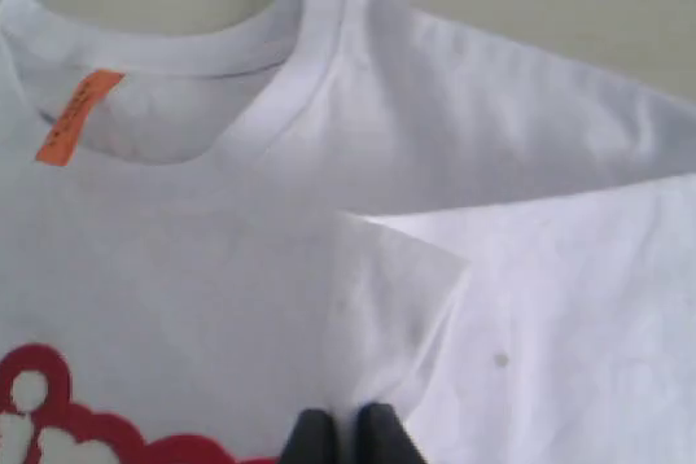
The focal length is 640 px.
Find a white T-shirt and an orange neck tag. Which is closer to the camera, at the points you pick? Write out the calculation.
White T-shirt: at (599, 204), depth ≈ 22.3 cm
Orange neck tag: at (60, 143), depth ≈ 29.6 cm
Comparison: 22.3 < 29.6
Closer to the camera: white T-shirt
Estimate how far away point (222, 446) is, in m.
0.24
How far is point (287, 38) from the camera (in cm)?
28.5
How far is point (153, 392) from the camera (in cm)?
25.7
